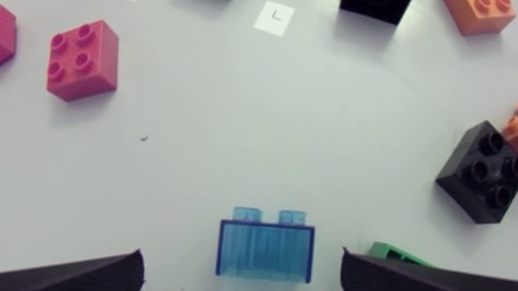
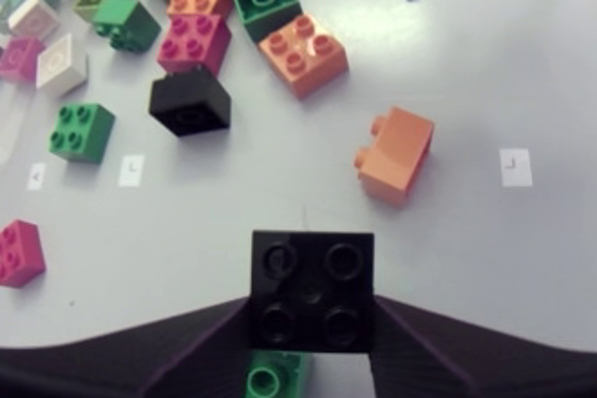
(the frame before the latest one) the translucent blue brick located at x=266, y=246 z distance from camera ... 108 mm
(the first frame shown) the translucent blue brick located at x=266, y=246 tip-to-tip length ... 31 mm
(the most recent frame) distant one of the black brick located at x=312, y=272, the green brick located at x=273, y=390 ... the green brick
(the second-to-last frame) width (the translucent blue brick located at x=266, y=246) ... 19 mm
